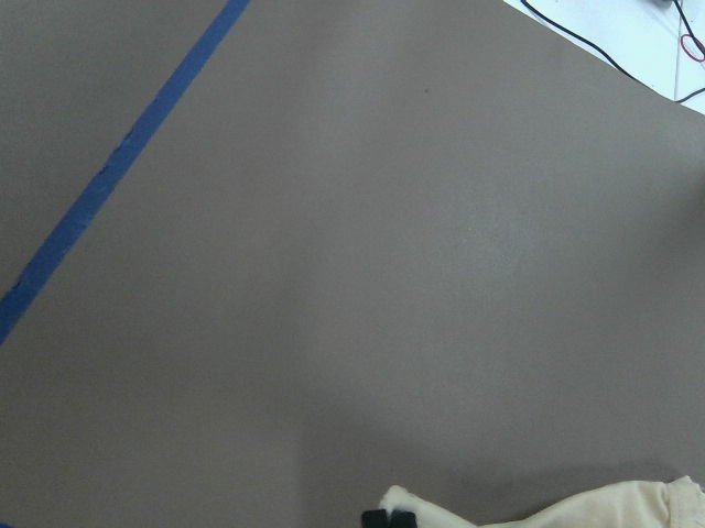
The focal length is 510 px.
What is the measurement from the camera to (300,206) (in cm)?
25.7

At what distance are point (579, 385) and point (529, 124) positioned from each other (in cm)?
16.6

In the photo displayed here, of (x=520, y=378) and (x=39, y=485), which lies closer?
(x=39, y=485)

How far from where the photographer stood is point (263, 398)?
218 millimetres

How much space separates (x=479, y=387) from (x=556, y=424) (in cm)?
4.6

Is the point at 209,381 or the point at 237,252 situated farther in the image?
the point at 237,252

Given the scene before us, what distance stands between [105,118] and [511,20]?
0.281 metres

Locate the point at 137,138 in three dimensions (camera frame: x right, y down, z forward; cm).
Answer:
(-10.2, -6.1, 24.2)

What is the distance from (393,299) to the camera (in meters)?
0.255

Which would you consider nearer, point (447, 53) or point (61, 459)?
point (61, 459)

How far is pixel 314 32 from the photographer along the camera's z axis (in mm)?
301

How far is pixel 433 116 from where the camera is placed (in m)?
0.307

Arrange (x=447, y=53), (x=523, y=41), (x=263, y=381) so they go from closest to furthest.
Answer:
(x=263, y=381) → (x=447, y=53) → (x=523, y=41)

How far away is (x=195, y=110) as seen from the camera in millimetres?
257

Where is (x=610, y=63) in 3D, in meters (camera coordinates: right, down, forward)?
(0.285, -0.226, 0.566)

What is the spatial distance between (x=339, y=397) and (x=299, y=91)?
165mm

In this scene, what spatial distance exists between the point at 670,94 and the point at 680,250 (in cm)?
34.5

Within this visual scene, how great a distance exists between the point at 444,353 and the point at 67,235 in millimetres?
179

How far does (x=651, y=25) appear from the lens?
622mm

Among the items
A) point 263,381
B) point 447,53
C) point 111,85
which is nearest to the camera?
point 263,381

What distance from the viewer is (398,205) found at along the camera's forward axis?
10.88 inches

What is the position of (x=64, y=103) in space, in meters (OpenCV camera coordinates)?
(-0.134, -0.076, 0.236)

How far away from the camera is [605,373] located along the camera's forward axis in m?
0.280
